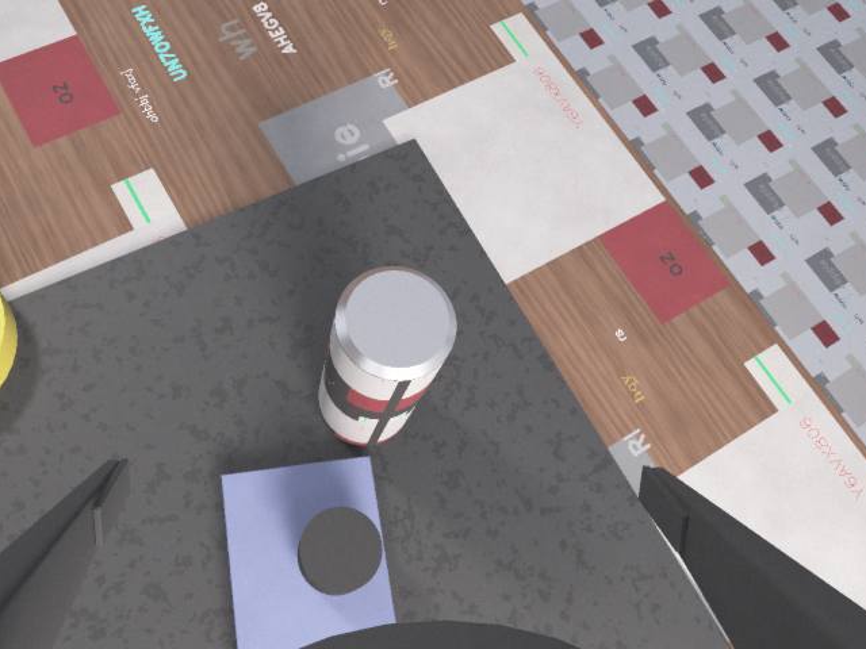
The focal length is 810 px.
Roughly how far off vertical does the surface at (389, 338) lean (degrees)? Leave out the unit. 90
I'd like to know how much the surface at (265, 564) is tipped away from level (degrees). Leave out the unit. 0
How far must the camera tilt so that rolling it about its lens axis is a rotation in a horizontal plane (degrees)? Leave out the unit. 24
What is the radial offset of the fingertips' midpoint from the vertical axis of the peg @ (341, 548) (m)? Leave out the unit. 0.015
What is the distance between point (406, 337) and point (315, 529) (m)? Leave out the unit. 0.116
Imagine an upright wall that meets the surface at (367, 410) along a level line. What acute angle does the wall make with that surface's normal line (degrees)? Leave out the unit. 90
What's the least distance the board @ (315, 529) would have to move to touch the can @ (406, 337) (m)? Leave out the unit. 0.007
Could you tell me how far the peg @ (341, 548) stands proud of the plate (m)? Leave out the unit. 0.033
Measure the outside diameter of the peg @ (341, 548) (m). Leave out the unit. 0.041
